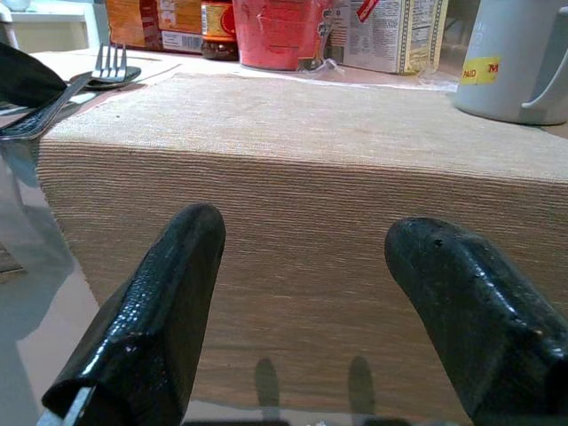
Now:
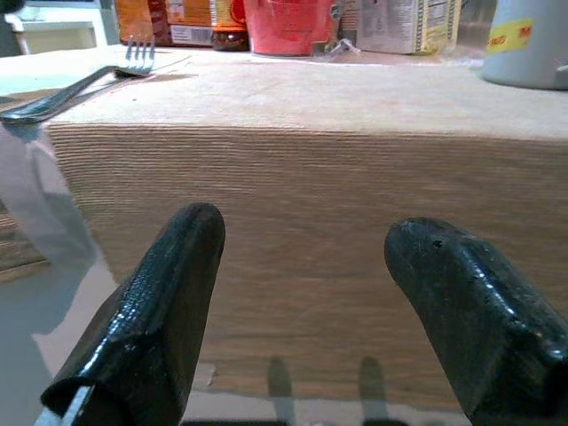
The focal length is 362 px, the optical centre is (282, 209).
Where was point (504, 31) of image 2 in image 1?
[475, 65]
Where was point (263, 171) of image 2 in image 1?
[237, 195]
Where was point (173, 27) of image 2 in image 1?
[164, 33]
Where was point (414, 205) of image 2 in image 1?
[379, 233]
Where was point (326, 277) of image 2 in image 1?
[295, 295]
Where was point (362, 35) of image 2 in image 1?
[349, 52]
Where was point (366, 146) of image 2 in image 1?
[334, 177]
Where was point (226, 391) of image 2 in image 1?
[199, 400]
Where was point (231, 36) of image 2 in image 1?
[221, 46]
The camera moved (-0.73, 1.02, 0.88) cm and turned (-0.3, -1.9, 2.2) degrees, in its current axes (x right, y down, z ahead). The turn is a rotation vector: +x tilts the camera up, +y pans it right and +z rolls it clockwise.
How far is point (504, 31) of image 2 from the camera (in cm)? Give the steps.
Same point in image 1: (475, 65)
Lens distortion: small
Corrected for the turn = (475, 65) rotated by (0.3, 1.9, -2.2) degrees = (485, 52)
Shift in y = 52 - 31 = 21 px
Pixels from centre = 52 - 209 = -157 px
Depth = (focal length * move down - pixels from centre * move ahead) / shift = (362 * 1.02 - (-157) * 0.88) / 21 = (369.24 - (-138.16)) / 21 = 507.4 / 21 = 24.2 cm
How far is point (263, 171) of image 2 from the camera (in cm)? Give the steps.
Same point in image 1: (237, 195)
Lens distortion: small
Corrected for the turn = (237, 195) rotated by (0.3, 1.9, -2.2) degrees = (249, 195)
Shift in y = 195 - 171 = 24 px
Pixels from centre = 195 - 209 = -14 px
Depth = (focal length * move down - pixels from centre * move ahead) / shift = (362 * 1.02 - (-14) * 0.88) / 24 = (369.24 - (-12.32)) / 24 = 381.56 / 24 = 15.9 cm
